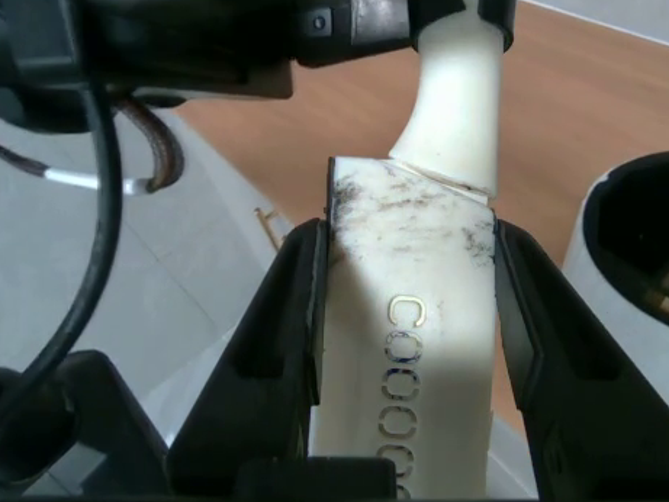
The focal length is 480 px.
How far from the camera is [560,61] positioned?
731mm

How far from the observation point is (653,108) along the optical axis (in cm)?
61.5

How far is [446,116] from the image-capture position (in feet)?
0.524

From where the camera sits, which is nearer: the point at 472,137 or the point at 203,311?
the point at 472,137

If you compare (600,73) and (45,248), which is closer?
(600,73)

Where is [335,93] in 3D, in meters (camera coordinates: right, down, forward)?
(0.003, -0.275, 0.820)

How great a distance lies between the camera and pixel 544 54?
752 millimetres

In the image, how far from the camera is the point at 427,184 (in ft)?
0.506

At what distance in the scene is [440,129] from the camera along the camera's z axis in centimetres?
15.8

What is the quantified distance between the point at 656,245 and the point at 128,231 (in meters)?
1.071

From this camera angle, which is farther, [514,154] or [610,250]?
[514,154]

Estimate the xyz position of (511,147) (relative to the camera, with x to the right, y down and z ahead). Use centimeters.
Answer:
(24.5, -14.4, 63.0)

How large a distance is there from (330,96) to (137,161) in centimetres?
47.5

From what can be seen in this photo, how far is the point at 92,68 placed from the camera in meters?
0.141

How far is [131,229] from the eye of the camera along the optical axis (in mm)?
1118

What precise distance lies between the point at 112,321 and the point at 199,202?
38.0 centimetres

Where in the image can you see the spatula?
[412,292]

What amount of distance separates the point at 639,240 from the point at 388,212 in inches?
9.78
